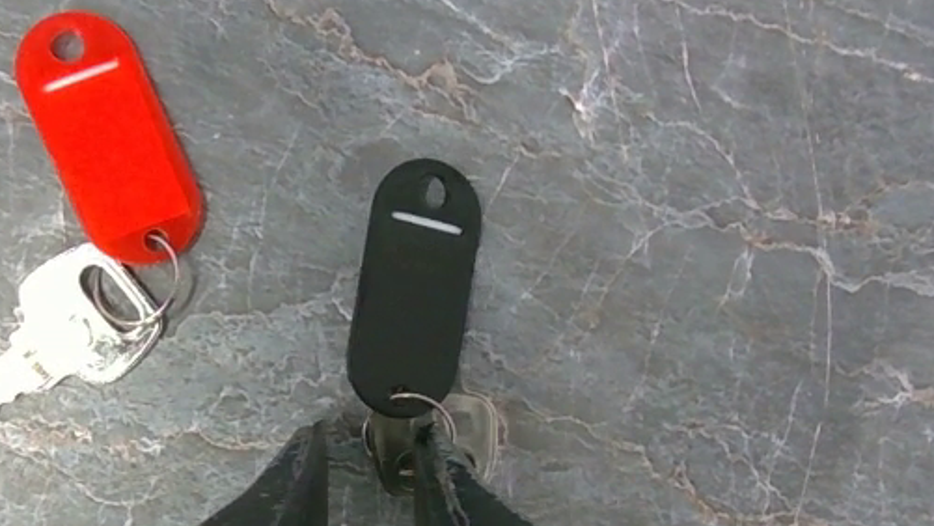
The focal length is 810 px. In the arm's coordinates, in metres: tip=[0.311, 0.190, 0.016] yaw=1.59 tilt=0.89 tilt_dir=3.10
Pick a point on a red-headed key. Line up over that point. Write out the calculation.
Red-headed key: pixel (88, 92)
Going straight down, the gripper lands at: (367, 439)
Gap right in the image ~ -0.052 m
Gap up in the image ~ 0.064 m
Image right, in the arm's axes = (cos(yaw), sin(yaw)) = (cos(1.59), sin(1.59)) = (-0.019, 1.000)
Image up, in the arm's axes = (-sin(yaw), cos(yaw)) = (-1.000, -0.019)
Move = gap right * image right + gap up * image up = -0.052 * (-0.019, 1.000) + 0.064 * (-1.000, -0.019) = (-0.063, -0.053) m
Goal = tip + move = (0.311, 0.190) + (-0.063, -0.053) = (0.248, 0.137) m
Distance to move = sqrt((-0.063)**2 + (-0.053)**2) = 0.082 m
Already lined up (within 0.02 m)? 0.082 >= 0.02, so no
